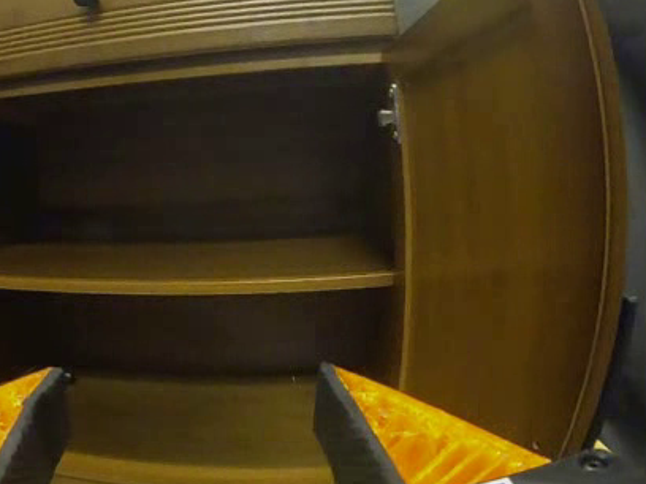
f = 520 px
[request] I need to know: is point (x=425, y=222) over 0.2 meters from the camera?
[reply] Yes.
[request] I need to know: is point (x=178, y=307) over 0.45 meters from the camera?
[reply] Yes.
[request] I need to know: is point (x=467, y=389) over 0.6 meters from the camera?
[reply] No.
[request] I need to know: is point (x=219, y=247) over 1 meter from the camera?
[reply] No.
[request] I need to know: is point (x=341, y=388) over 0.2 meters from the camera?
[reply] No.
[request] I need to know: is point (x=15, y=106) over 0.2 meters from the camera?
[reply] Yes.
